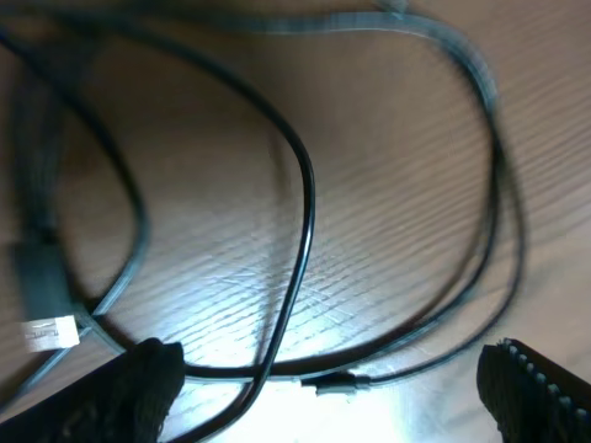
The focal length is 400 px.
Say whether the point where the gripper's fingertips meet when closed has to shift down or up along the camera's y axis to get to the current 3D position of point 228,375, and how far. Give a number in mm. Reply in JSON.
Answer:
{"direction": "down", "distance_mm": 34}

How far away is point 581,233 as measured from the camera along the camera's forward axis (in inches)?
8.22

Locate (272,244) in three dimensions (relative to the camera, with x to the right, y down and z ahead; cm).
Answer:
(-0.9, 1.0, 17.4)

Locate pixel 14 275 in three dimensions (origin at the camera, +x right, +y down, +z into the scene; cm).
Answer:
(-10.2, 2.0, 15.5)

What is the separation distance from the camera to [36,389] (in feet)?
0.536

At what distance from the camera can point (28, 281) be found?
142 mm

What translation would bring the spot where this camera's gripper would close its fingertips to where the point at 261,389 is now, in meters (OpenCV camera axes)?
(-0.023, 0.041, 0.085)

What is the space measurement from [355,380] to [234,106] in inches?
5.38

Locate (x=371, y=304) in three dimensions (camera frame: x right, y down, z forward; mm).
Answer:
(36, 39, 188)

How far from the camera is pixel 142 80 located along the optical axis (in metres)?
0.155

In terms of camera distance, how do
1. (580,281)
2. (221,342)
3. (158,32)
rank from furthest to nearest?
1. (580,281)
2. (221,342)
3. (158,32)

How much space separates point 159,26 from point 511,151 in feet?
0.552

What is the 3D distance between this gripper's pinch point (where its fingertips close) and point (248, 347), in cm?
9.1

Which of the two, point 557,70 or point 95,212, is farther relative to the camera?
point 557,70

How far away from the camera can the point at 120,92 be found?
0.154 m

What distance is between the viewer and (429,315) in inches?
7.69

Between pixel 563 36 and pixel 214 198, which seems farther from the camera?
pixel 563 36

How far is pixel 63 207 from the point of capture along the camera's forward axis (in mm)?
156

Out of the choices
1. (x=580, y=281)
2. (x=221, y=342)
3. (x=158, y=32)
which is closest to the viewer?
(x=158, y=32)

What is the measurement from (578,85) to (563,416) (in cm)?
19.7

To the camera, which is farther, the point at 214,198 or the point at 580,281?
the point at 580,281

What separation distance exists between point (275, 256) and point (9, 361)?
0.107 metres

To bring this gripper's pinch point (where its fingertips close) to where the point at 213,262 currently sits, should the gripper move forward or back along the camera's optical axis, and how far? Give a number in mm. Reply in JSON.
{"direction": "forward", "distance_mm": 75}

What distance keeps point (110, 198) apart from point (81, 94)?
0.127 ft

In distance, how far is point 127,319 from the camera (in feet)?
0.545

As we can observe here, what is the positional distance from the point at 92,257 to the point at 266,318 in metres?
0.073

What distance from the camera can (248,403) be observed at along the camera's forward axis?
0.180m
